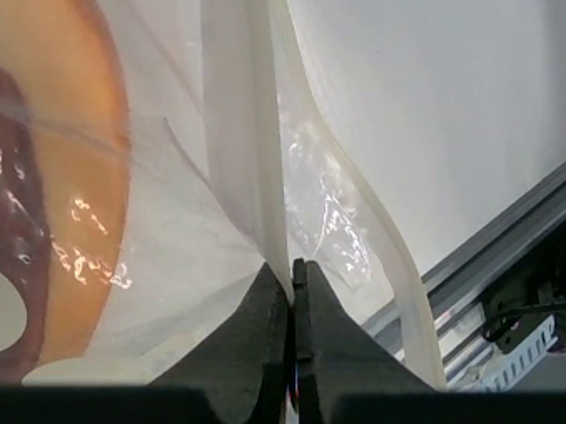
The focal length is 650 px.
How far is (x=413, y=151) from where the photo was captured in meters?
0.435

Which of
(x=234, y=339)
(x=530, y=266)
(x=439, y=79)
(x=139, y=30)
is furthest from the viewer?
(x=530, y=266)

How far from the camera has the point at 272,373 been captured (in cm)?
8.5

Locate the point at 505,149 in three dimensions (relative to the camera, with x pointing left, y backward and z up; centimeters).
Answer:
(-16.8, -48.6, 4.8)

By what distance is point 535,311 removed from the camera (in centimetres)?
54.3

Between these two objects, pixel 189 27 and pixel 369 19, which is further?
pixel 369 19

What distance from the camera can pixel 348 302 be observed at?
44.8cm

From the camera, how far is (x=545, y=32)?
1.551 ft

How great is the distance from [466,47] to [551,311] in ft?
0.823

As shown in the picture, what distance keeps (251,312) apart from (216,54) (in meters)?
0.271

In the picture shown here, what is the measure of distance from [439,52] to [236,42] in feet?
0.472

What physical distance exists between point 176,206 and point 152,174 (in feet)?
0.078

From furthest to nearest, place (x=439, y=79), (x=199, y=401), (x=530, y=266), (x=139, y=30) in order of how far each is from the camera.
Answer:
(x=530, y=266) > (x=439, y=79) > (x=139, y=30) > (x=199, y=401)

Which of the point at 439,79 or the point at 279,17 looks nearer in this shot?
the point at 279,17

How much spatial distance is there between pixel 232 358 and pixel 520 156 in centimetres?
45.6

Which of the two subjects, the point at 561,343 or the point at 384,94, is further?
the point at 561,343

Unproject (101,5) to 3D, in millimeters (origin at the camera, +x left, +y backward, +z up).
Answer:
(89, -319, 102)

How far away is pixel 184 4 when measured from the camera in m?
0.340

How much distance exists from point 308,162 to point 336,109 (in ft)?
0.120

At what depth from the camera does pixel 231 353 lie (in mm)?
91

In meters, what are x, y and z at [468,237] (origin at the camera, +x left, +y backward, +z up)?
(-0.141, -0.492, -0.020)

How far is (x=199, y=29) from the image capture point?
1.140 feet

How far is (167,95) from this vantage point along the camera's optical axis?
0.343 m
